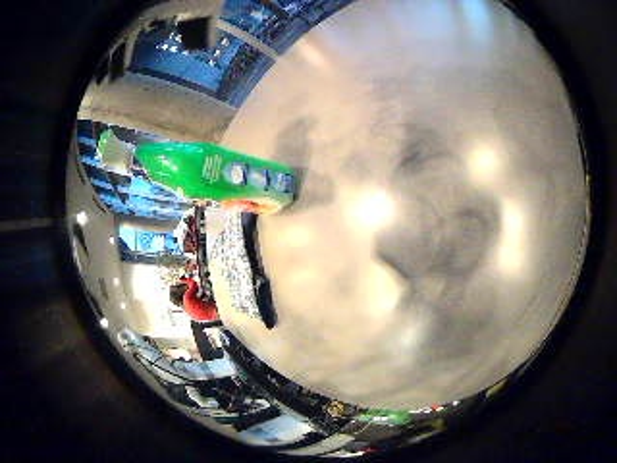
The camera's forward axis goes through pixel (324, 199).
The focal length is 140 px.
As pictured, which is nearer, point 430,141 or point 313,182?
point 430,141

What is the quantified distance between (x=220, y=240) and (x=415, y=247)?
0.47 meters

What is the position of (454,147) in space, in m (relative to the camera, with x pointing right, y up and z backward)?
(0.112, 0.041, -0.104)

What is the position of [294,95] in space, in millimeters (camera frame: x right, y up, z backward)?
(-80, 208, -271)

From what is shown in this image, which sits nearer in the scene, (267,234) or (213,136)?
(267,234)

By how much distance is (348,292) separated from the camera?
0.14 m

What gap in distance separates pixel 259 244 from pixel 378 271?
0.23 m

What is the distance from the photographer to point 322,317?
15.0 cm

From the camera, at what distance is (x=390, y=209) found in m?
0.13

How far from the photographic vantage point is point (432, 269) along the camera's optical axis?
10.0 centimetres

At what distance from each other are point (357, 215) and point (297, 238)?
9.6 cm

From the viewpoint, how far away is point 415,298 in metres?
0.10

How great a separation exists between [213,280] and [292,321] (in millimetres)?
604

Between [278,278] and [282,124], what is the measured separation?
0.29 meters

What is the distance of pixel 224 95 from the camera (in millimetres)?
2240

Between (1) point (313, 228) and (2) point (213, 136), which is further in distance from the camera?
(2) point (213, 136)

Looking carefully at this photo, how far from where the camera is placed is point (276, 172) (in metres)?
0.18

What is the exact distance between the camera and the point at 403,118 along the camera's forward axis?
0.445 feet

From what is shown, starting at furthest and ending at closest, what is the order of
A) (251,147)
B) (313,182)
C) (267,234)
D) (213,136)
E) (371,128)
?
(213,136), (251,147), (267,234), (313,182), (371,128)

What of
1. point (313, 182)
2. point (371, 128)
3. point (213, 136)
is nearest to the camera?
point (371, 128)

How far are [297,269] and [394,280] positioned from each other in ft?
0.42

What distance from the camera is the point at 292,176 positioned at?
0.681ft

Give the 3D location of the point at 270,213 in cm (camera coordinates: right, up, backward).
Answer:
(-9.3, -3.1, -21.2)
